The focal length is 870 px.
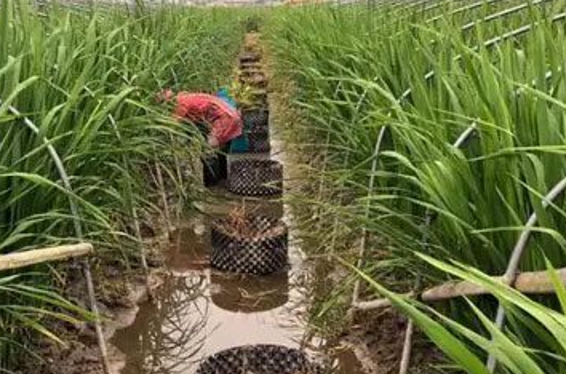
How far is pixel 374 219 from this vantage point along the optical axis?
2.77m

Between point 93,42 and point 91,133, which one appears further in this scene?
point 93,42

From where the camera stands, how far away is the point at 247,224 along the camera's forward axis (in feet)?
16.1

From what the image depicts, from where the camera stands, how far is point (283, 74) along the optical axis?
33.4ft

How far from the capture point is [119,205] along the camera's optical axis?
138 inches

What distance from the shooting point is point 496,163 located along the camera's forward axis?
226cm

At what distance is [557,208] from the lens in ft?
5.90

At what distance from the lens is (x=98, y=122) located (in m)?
2.97

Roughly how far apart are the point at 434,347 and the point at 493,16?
8.15ft

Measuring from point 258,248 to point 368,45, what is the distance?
4.07 feet

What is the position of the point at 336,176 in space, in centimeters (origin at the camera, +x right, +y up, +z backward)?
(23, 5, -376)

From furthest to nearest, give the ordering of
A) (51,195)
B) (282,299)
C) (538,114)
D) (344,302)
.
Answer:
(282,299)
(344,302)
(51,195)
(538,114)

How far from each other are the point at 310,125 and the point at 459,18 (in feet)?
3.76

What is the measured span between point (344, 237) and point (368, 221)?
4.69 ft

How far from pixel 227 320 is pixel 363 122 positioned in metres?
1.19

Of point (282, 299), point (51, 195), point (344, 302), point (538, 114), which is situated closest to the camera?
point (538, 114)

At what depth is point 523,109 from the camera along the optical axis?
2.33 metres

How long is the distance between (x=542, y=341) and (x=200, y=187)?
12.3 feet

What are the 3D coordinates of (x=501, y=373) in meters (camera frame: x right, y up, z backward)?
(0.52, -0.44, -2.12)

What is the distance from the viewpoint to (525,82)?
2511mm

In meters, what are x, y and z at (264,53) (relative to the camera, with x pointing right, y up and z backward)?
(-0.36, 2.61, -16.87)

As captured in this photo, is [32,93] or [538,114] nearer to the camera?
[538,114]
